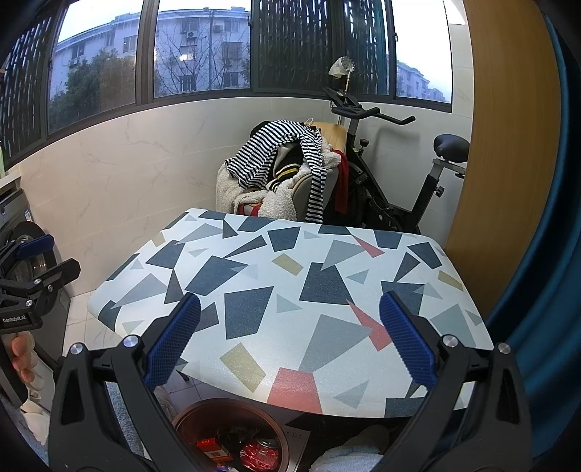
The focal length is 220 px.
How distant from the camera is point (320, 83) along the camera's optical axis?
5.084 feet

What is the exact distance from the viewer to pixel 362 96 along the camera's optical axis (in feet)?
4.91

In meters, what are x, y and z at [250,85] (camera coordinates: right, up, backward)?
(-0.279, 1.013, -1.284)

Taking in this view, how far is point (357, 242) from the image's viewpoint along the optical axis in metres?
0.66

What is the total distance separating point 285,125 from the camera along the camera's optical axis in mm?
1013

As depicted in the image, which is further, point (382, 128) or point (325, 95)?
point (325, 95)

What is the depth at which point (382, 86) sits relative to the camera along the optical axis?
1374mm

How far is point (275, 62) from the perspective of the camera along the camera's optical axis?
1301 mm

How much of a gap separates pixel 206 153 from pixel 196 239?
0.72 m

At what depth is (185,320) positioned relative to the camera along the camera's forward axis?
92mm

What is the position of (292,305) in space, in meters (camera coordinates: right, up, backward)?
(0.003, -0.152, -0.447)

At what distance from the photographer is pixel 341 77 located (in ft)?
4.74

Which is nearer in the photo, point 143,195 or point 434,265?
point 434,265

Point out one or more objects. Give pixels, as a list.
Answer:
- washing machine (23, 265)

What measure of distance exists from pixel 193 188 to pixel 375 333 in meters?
1.22

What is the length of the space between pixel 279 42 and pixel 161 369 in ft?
6.22

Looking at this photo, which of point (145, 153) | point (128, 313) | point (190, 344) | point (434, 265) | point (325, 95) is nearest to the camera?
point (190, 344)

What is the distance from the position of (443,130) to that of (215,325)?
4.498 ft
